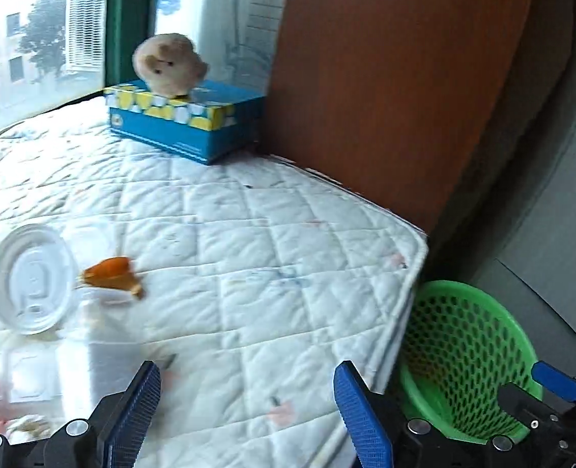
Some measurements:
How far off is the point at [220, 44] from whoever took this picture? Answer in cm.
86.5
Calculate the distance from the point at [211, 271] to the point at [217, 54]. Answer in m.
0.875
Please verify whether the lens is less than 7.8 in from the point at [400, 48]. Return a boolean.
false
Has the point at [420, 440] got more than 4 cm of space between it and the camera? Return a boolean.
true
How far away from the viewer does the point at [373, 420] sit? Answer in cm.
7.6
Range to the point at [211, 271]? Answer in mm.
285
